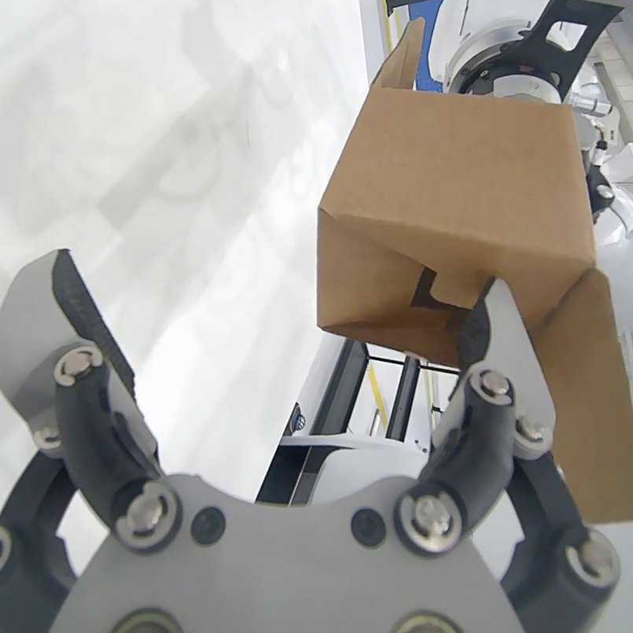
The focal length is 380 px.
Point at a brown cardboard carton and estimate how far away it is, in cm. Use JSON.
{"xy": [445, 193], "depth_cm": 11.7}
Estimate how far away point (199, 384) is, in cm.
28.0
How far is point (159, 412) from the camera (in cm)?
24.5
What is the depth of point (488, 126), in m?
0.133
